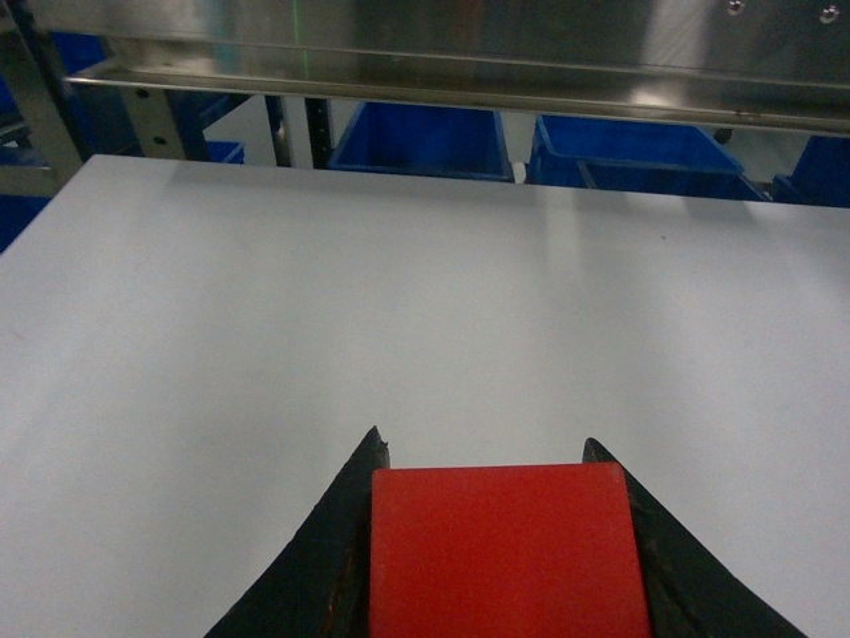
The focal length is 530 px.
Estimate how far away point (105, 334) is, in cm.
33.0
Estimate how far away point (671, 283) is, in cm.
38.6
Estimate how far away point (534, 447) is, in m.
0.29
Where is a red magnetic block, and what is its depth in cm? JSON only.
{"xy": [488, 552], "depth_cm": 6.8}
